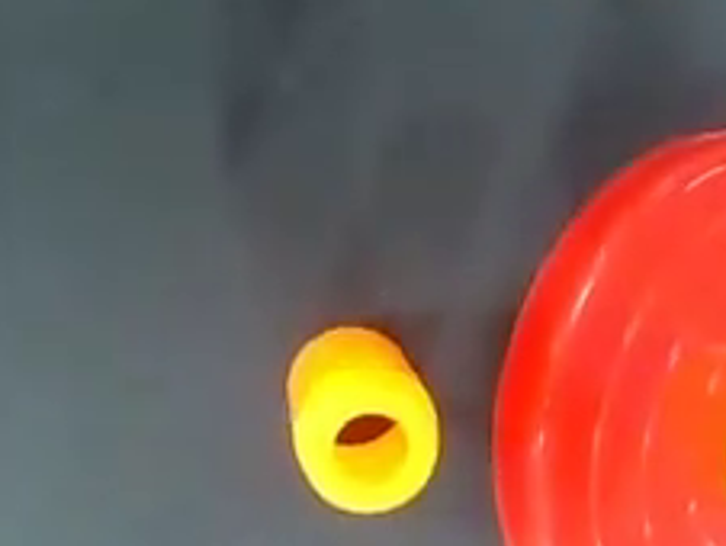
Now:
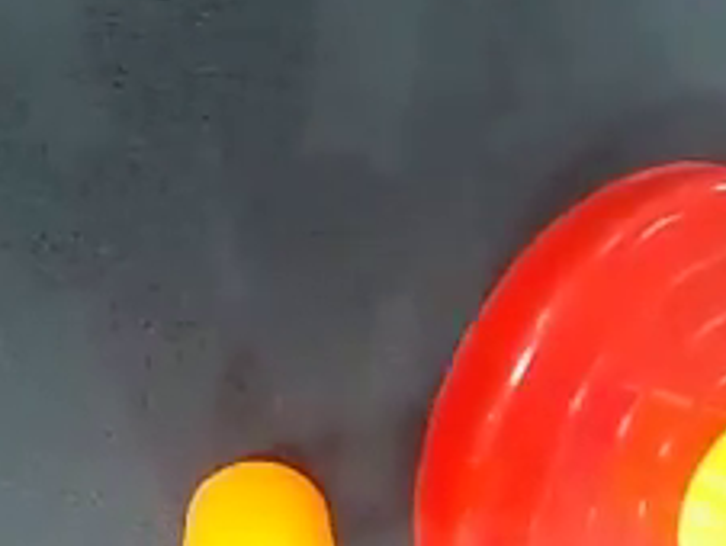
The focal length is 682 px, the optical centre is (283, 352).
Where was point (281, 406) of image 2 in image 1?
[374, 319]
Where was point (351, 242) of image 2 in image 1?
[442, 178]
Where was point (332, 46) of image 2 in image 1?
[428, 13]
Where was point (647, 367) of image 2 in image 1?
[698, 299]
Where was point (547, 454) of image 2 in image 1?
[608, 369]
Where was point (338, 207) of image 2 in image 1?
[431, 148]
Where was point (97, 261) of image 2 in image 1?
[220, 183]
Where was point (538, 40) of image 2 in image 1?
[605, 16]
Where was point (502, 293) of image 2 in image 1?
[572, 231]
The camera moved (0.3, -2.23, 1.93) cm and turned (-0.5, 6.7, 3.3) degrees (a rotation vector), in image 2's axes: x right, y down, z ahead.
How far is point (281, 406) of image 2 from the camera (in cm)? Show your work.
Match in image 1: (374, 319)
Lens distortion: small
With the camera's turn undone = (374, 319) rotated by (0.5, -6.7, -3.3) degrees = (292, 310)
Parallax in y = 310 - 406 = -96 px
Pixels from centre = 310 - 352 = -42 px
Depth = (focal length * move down - pixels from centre * move ahead) / parallax = (682 * (-2.23) - (-42) * 1.93) / (-96) = (-1520.86 - (-81.06)) / (-96) = -1439.8 / (-96) = 15.0 cm
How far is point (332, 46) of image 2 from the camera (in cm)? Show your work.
Match in image 1: (428, 13)
Lens distortion: too large to triangulate
Depth ~ 13.8 cm
